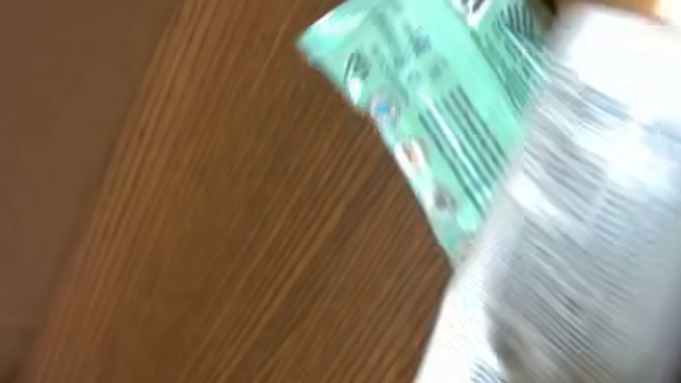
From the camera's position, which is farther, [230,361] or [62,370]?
[62,370]

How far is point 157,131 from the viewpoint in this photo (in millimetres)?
315

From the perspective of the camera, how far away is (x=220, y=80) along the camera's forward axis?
28.6 centimetres

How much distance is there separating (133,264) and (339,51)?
18.5cm

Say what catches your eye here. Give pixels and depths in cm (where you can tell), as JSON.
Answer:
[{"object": "white packet", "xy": [639, 257]}, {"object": "green packet", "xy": [441, 87], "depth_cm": 18.5}]

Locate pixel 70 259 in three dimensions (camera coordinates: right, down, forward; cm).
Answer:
(-16.4, 4.3, 35.9)

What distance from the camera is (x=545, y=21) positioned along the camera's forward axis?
7.00 inches

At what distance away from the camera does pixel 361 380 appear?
0.712ft

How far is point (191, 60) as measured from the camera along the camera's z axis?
0.302 meters

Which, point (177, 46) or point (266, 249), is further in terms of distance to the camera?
point (177, 46)

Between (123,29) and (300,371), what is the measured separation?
20.0cm

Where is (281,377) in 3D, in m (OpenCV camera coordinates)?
(-0.025, 0.082, 0.244)

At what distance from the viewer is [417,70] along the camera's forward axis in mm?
189

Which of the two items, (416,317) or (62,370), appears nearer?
(416,317)

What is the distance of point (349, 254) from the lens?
227mm

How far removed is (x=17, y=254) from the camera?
1.146ft

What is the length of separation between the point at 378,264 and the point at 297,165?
0.062 meters

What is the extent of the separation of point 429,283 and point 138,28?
8.44 inches
